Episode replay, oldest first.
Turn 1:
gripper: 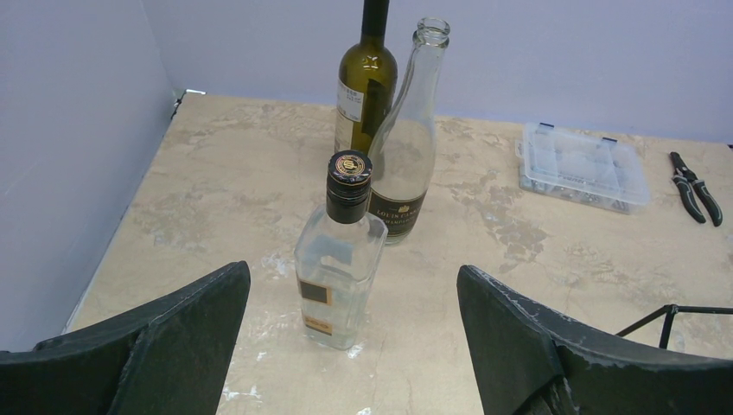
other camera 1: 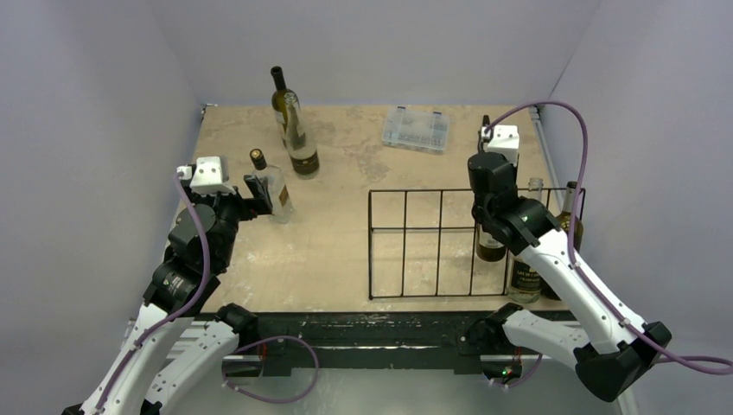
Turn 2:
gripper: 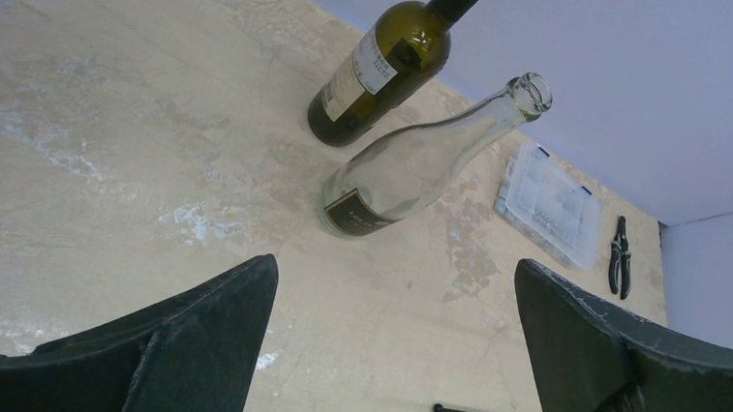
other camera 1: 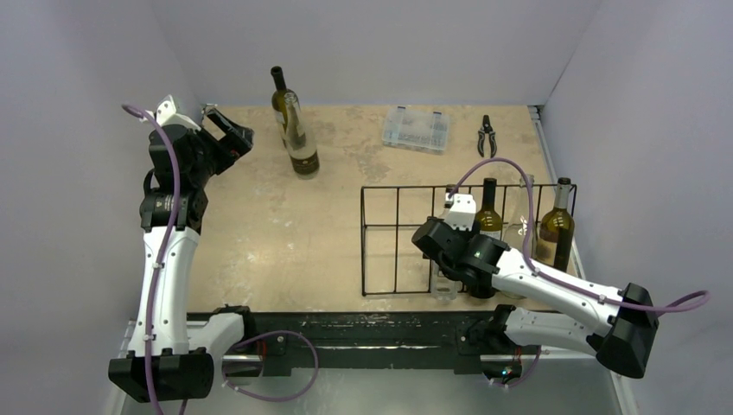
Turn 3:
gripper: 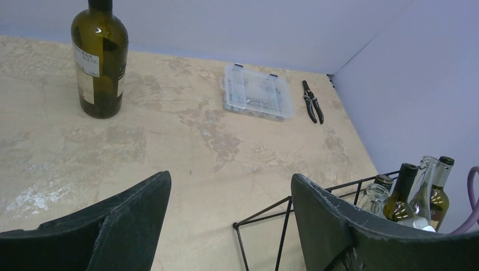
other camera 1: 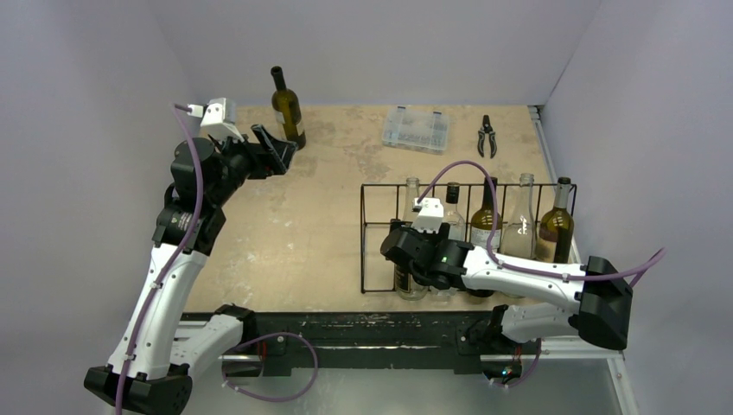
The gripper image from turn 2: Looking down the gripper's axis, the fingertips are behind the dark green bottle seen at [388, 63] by 26 cm.
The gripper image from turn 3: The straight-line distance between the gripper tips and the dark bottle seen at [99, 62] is 33 cm.
